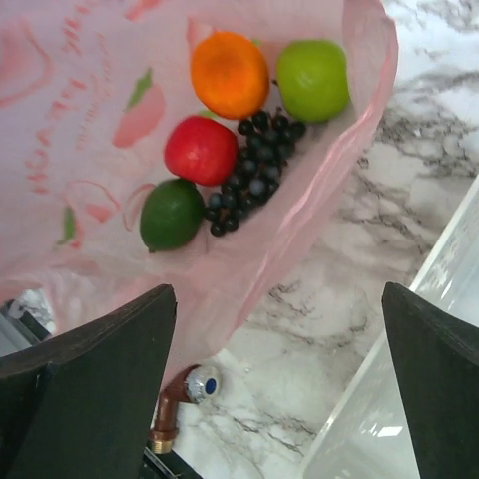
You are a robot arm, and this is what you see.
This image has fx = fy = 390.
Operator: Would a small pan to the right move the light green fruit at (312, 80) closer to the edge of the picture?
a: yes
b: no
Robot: b
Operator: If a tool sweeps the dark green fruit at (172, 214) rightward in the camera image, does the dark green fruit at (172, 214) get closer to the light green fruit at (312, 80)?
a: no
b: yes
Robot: b
